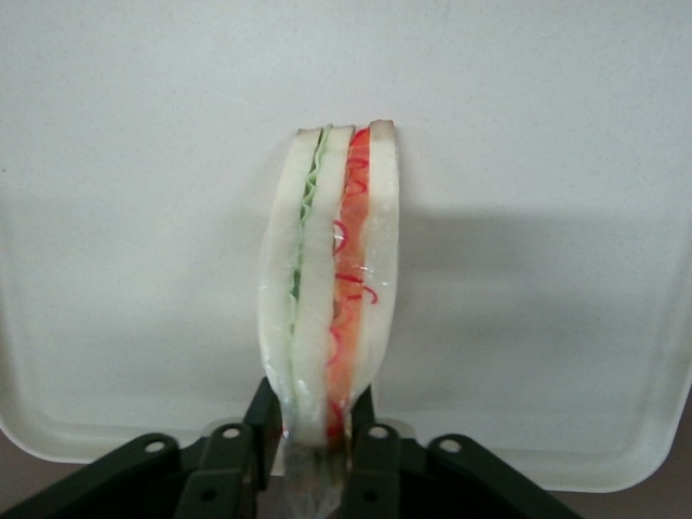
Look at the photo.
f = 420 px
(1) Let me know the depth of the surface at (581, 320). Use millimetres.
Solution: 220 mm
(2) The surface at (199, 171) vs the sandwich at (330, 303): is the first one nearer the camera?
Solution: no
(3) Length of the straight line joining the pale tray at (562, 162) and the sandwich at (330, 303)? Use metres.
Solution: 0.137 m
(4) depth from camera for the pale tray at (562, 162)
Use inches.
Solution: 7.8 in
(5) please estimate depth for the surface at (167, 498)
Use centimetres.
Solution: 10.4 cm
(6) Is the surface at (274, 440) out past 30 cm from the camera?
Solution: no
